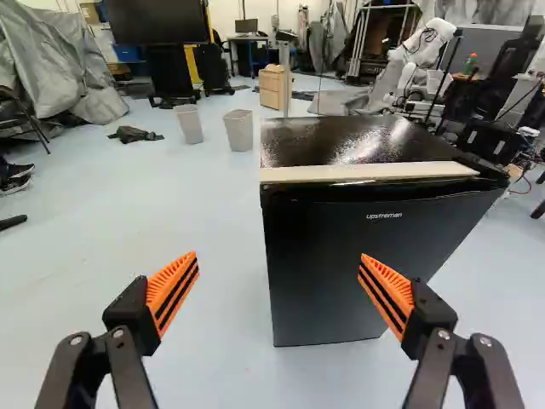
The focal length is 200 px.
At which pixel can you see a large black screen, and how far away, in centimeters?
(159, 21), 281.2 centimeters

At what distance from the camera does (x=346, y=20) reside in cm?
687.9

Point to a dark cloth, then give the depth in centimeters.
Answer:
(134, 135), 253.2 centimeters

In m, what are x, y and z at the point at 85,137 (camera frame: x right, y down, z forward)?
(-2.695, -1.027, 2.739)

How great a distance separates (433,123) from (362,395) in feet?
7.92

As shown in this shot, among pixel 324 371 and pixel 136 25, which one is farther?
pixel 136 25

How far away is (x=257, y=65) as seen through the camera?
20.527ft

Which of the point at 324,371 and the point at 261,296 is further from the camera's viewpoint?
the point at 261,296

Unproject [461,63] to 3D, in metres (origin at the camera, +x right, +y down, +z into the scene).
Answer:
(2.191, -1.817, 2.411)

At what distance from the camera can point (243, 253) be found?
1.21 meters

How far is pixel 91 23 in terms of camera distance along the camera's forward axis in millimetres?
3338

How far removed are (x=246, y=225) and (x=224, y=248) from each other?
8.87 inches

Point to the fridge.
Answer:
(354, 264)

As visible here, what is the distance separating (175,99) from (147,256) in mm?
3734

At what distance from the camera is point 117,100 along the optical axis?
3461mm

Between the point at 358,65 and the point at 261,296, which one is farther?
the point at 358,65

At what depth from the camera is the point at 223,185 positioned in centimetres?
176.9

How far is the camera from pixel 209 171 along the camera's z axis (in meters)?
1.94

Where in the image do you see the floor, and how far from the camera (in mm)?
(213,340), 854 mm

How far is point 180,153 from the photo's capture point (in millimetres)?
2256

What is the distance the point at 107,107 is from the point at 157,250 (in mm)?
3620
